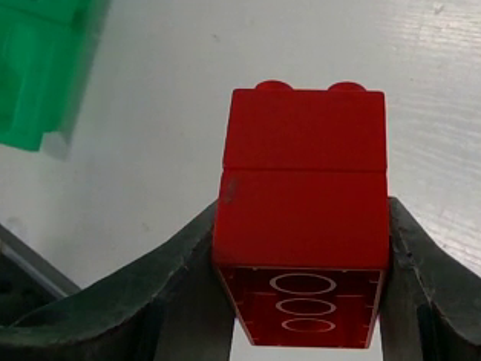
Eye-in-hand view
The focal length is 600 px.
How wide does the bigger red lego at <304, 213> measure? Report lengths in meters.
Approximately 0.033 meters.
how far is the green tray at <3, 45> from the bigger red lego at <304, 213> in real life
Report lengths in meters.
Approximately 0.638 meters.
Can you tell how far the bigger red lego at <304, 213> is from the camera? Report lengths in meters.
Approximately 0.114 meters.
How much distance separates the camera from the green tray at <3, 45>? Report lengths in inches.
Approximately 25.2 inches.
